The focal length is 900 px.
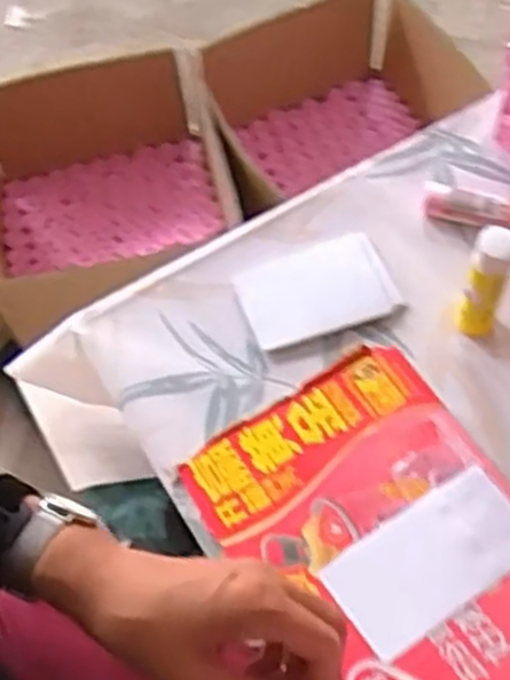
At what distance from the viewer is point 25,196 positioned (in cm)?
123.2

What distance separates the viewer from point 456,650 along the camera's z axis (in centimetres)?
59.1

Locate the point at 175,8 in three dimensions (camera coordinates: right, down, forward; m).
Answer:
(-0.152, -0.649, 1.873)

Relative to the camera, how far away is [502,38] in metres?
1.72

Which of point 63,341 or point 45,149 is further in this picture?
point 45,149

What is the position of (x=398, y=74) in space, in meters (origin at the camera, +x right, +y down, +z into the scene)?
(0.198, -0.360, 1.266)

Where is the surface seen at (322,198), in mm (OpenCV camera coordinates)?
(62, -126, 827)

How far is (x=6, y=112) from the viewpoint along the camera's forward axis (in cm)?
122.7

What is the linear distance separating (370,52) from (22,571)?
100.2 centimetres

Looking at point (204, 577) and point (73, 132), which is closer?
point (204, 577)

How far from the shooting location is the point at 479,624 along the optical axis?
60.0 cm

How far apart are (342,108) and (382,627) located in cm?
83.1

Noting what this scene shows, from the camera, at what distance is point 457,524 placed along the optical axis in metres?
0.64

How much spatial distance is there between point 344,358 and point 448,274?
0.12 meters

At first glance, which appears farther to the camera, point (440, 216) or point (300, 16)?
point (300, 16)

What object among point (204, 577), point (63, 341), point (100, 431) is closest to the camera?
point (204, 577)

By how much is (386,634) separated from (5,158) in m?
0.93

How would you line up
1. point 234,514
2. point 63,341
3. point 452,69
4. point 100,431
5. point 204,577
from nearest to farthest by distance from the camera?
point 204,577
point 234,514
point 63,341
point 100,431
point 452,69

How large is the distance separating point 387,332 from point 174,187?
1.833 feet

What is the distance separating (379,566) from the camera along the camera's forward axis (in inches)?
24.60

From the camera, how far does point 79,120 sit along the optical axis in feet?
4.05

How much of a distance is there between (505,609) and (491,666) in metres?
0.04

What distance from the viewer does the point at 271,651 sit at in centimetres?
48.2
